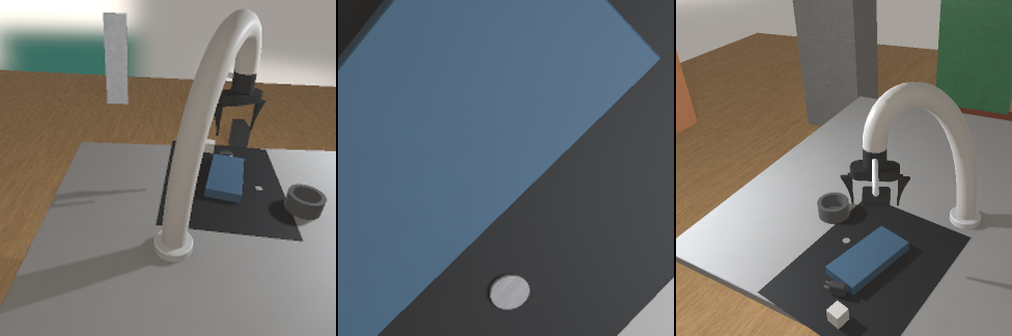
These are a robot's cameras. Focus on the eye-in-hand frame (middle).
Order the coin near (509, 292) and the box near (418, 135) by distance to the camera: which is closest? box
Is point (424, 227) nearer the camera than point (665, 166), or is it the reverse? point (424, 227)
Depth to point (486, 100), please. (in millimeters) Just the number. 260
